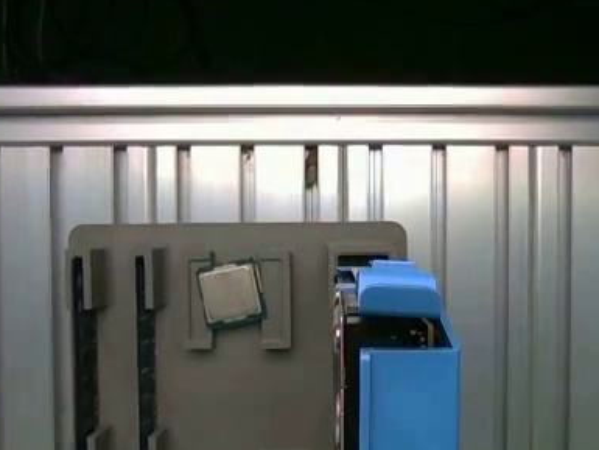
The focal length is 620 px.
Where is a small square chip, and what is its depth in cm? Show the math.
Position in the image: (231, 285)
Opposite edges: (226, 264), (236, 326)
Size in pixels = √((236 − 226)² + (326 − 264)²) = 63 px
Real size ≈ 3.7 cm
Distance from the camera = focal length × real size ÷ size in pixels = 620 × 3.7 ÷ 63 = 36.4 cm
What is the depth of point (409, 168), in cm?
38.6
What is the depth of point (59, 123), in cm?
38.2
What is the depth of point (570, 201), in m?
0.39
